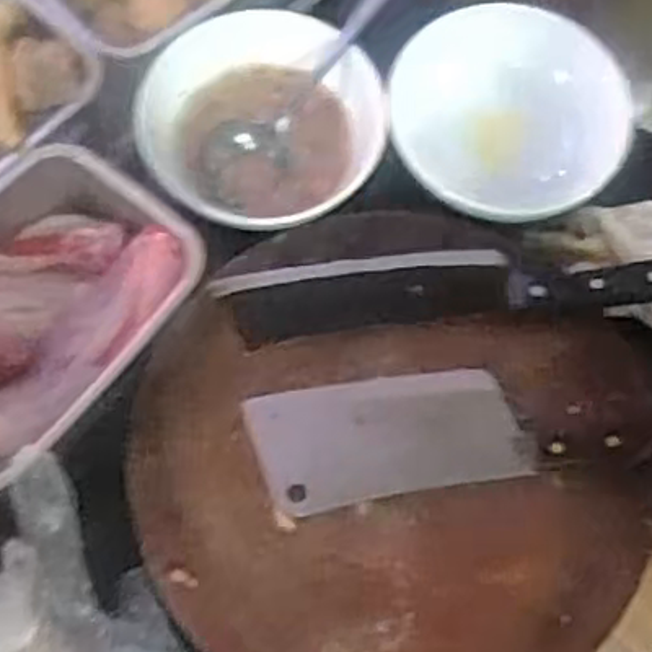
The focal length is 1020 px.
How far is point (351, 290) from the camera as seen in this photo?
68.0 centimetres

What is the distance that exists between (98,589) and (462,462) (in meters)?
0.235

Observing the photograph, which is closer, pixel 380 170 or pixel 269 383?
pixel 269 383

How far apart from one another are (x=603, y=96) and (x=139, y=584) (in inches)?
17.70

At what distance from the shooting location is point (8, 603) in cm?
57.1

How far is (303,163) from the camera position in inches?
28.61

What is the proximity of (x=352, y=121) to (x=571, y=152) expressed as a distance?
0.157m

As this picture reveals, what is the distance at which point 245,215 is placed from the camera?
70.5cm

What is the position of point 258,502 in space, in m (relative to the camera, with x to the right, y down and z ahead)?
(-0.042, 0.111, 0.645)

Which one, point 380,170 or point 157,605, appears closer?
point 157,605

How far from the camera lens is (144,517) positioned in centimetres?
62.2

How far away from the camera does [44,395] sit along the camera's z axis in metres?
0.649

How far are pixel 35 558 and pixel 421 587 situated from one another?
23.3 cm

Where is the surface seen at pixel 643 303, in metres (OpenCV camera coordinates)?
(0.208, -0.014, 0.665)

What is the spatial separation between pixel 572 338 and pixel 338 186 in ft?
0.657

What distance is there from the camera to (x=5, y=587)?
57.4cm

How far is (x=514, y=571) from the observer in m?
0.639

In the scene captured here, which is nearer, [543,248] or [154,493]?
[154,493]

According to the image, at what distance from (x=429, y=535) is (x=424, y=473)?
0.039 m

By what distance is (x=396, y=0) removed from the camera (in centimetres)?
72.0

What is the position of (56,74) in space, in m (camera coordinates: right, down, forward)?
(-0.176, -0.165, 0.669)
